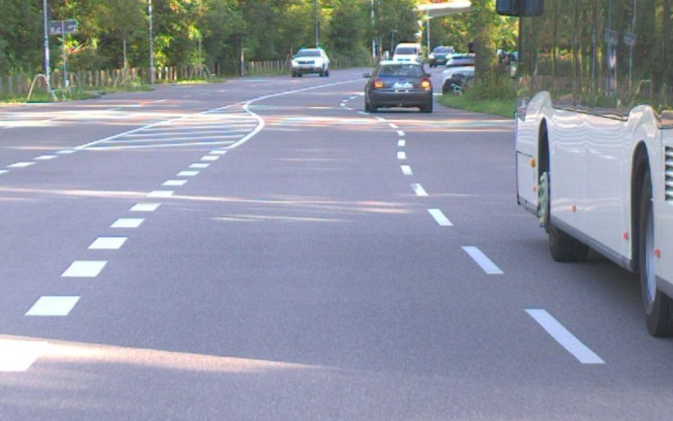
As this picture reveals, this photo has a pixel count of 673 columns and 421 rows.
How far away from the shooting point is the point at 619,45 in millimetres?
18040

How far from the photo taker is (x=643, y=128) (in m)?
16.5

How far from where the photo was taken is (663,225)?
15.4 m

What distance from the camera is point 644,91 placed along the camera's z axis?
1674cm

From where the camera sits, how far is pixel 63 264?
2065cm

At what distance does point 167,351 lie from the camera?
14.7 metres

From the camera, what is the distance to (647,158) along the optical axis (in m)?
16.2
